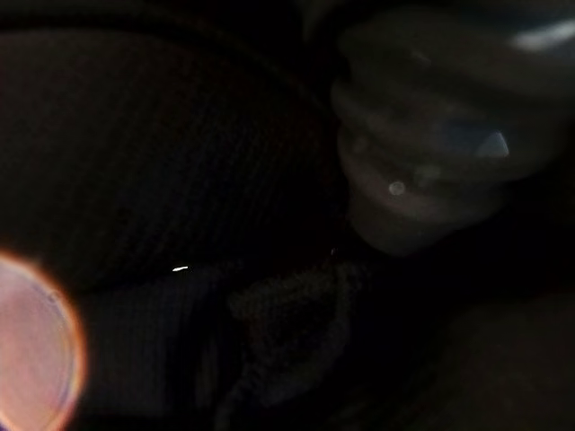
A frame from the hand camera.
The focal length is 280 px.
Estimate the camera's range to point (22, 230). Report lengths in centimetres.
Answer: 7.8 centimetres.
From this vantage point, how far off is point (132, 236), in centimetres?
Answer: 8.5 centimetres.
Guess how far point (42, 228) is from the lens. Report lengths in centimetres.
Answer: 7.9 centimetres.
Looking at this photo, what's the depth of point (27, 153), in centimetres?
Answer: 7.6 centimetres.
Distance between point (490, 412) and point (27, 153) please
Report lengths in centimetres.
Answer: 15.1 centimetres.
In this picture, how far from the camera is point (21, 156), in centimetres?
Answer: 7.6 centimetres.
does point (153, 120) exceed 20 centimetres in distance from the camera
Answer: No.
